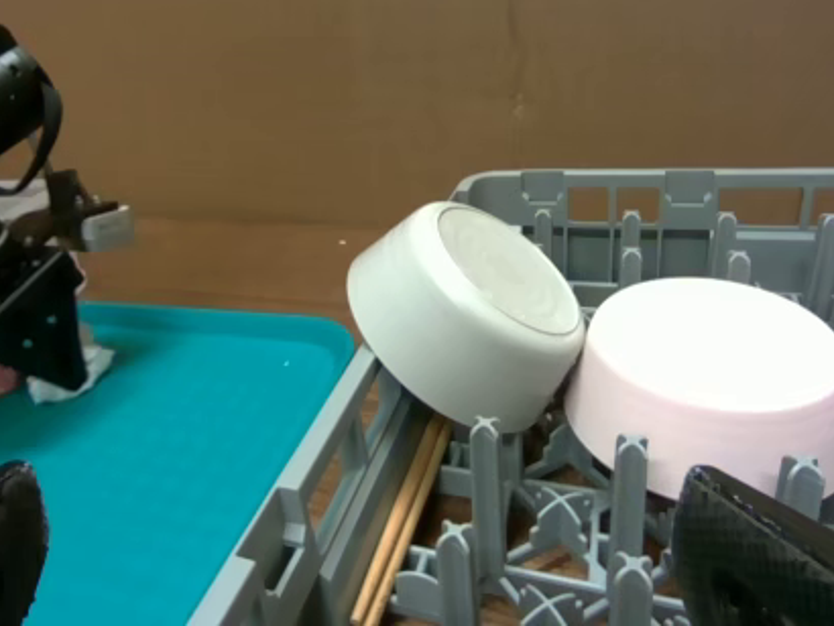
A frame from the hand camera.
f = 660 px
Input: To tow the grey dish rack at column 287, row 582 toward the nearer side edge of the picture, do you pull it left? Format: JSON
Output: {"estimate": "yes"}
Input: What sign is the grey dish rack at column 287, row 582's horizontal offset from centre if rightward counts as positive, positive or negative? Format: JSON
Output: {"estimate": "negative"}
